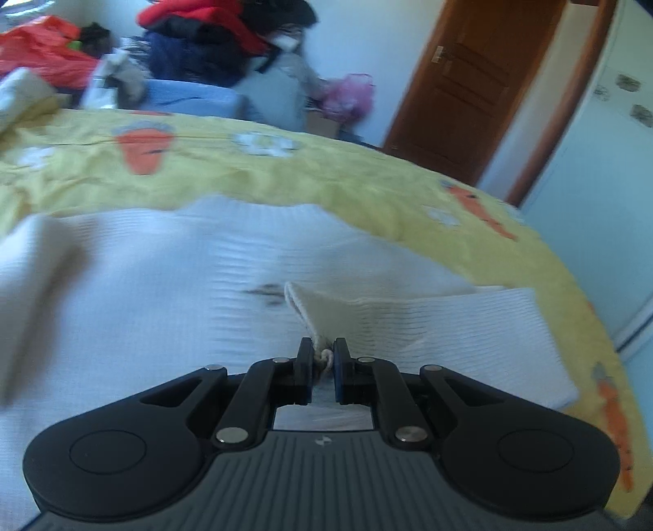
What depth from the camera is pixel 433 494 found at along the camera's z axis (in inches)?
1.65

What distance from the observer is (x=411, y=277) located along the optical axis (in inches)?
11.14

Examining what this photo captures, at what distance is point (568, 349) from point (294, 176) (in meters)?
0.441

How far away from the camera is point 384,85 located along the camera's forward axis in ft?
5.860

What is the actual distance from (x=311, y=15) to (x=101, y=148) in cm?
186.3

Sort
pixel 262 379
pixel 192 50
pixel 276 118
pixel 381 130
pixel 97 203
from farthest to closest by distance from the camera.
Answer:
pixel 381 130 > pixel 276 118 > pixel 192 50 > pixel 97 203 > pixel 262 379

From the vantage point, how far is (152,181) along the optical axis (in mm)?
282

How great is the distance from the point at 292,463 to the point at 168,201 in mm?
286

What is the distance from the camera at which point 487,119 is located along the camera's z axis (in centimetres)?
187.9

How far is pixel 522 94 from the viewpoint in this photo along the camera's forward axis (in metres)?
1.666

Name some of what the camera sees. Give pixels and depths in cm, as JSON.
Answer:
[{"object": "yellow bedspread", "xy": [285, 175], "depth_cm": 36.4}, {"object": "door", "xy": [469, 82], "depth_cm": 169.3}, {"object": "white sweater", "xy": [163, 286], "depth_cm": 19.1}]

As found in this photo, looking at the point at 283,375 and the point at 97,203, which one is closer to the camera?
the point at 283,375

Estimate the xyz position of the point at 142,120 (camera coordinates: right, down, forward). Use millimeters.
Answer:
(-287, -248, 386)

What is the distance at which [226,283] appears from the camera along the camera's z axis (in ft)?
0.720

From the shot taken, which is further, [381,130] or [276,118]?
[381,130]

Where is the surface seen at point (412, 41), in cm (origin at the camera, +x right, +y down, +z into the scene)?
(60.7, -155.8, 155.3)

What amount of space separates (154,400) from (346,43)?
216.8cm

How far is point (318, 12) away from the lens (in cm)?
142.3
